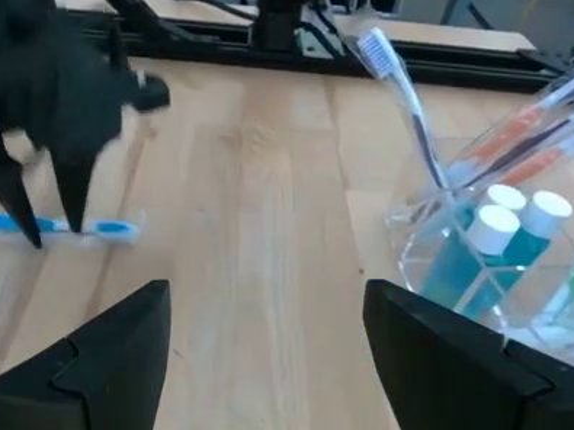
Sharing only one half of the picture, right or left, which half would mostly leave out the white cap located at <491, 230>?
left
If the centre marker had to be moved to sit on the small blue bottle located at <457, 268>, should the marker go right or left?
right
